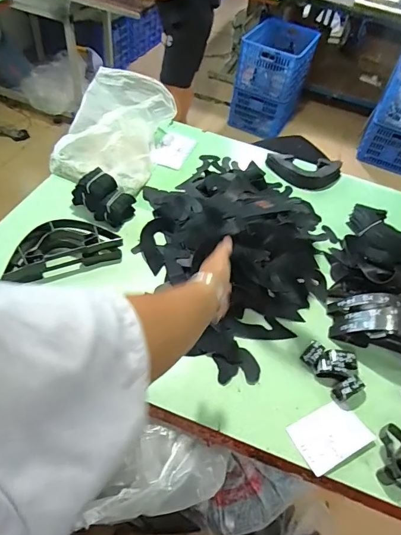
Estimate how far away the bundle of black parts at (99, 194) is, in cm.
106.3
